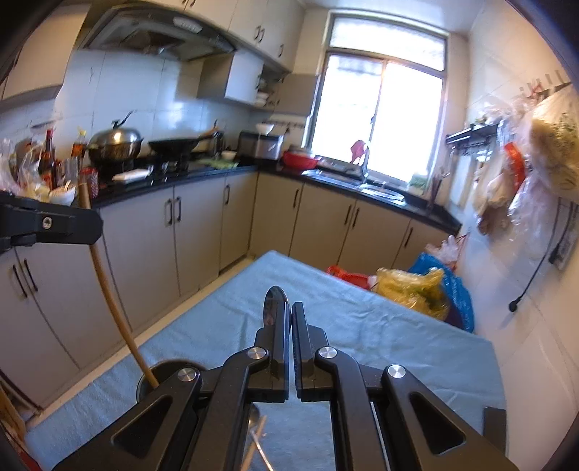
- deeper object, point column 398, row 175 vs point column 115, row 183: point column 398, row 175
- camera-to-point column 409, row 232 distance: 4 ft
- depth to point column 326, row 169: 6 ft
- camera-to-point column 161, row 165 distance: 3 ft
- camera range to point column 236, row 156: 5 ft
